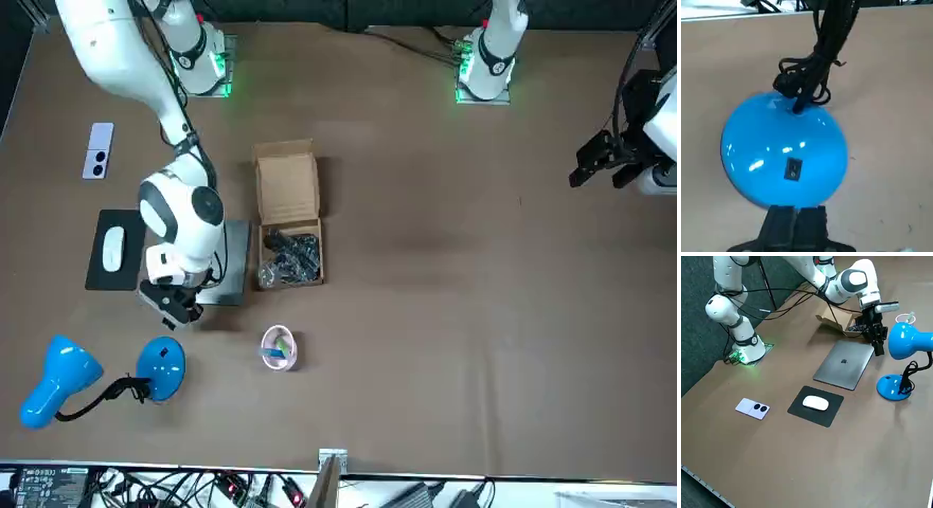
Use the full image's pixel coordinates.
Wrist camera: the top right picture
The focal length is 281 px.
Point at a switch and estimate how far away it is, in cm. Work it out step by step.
Location: (792, 169)
Edge pixels: (791, 179), (795, 158)
Span in the image = √((795 - 791)² + (179 - 158)²) = 21 px
True span ≈ 2.0 cm
Distance = focal length · true span / span in the image = 281 · 2.0 / 21 = 26.8 cm
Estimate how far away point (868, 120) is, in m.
0.372
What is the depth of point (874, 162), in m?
0.345
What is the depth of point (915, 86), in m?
0.438
